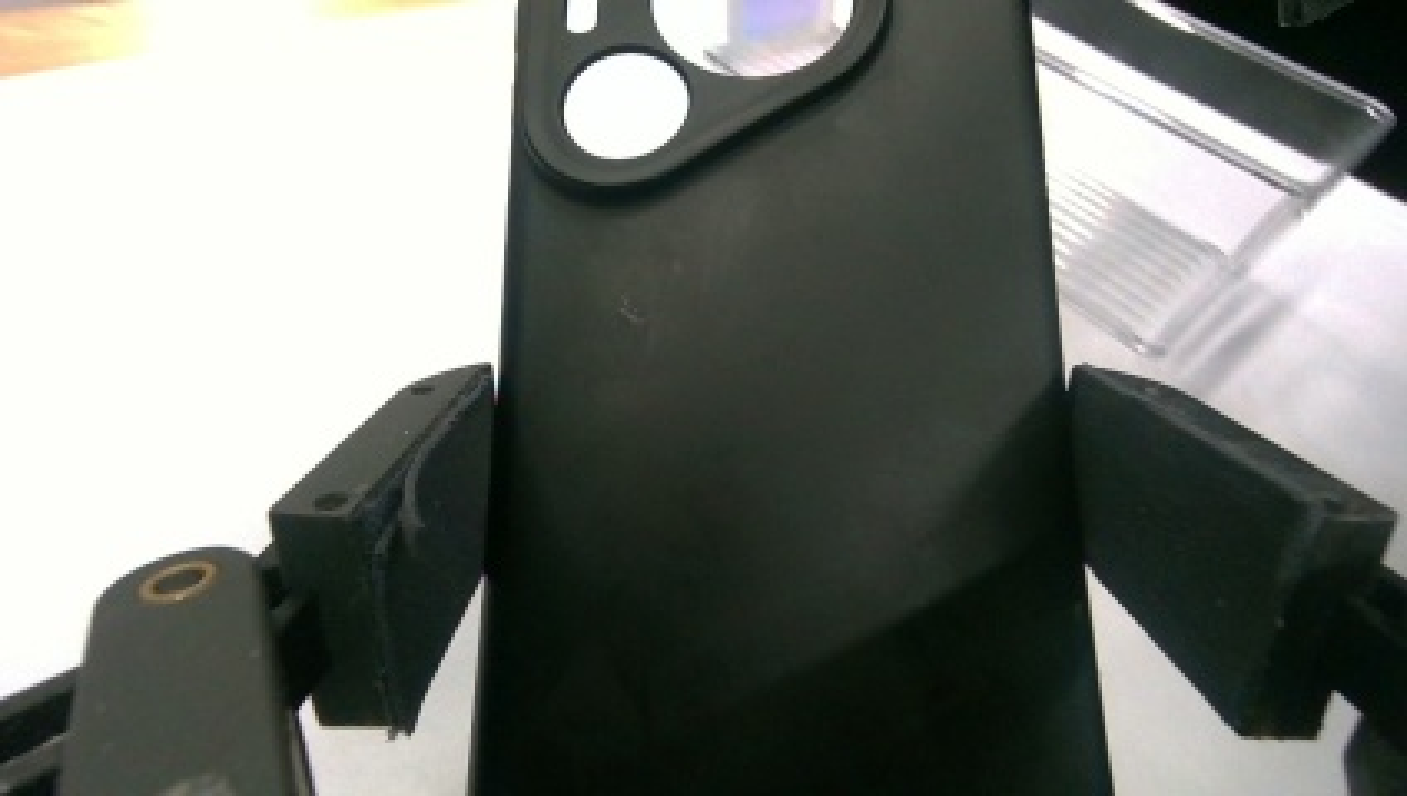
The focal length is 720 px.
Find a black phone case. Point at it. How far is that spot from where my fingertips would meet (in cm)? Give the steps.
Where the fingertips would meet: pixel (767, 411), depth ≈ 11.2 cm
Black phone case: pixel (788, 611), depth ≈ 8.2 cm
Forward = object depth - fingertip depth = 8.2 - 11.2 = -3.0 cm
Right of the fingertips ≈ 0.0 cm
Down from the fingertips ≈ 2.2 cm
Total distance = √(forward² + right² + down²) = √((-3.0)² + 0.0² + 2.2²) = 3.7 cm
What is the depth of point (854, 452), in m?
0.085
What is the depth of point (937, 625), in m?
0.081
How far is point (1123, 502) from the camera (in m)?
0.077
